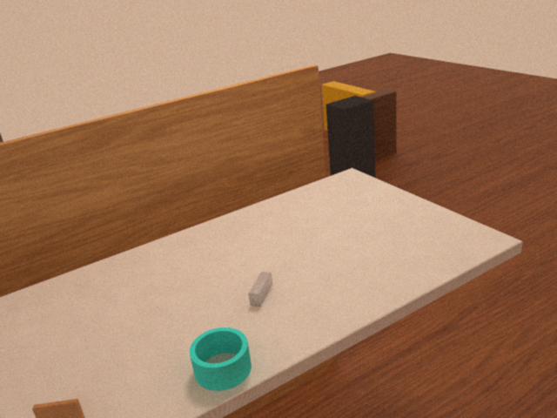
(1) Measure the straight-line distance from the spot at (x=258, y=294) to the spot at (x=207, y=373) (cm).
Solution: 21
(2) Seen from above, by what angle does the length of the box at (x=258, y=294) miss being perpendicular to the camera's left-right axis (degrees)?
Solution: 21
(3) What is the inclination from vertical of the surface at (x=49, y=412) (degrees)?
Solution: 0
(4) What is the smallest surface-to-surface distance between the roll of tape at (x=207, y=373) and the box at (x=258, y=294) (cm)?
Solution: 12
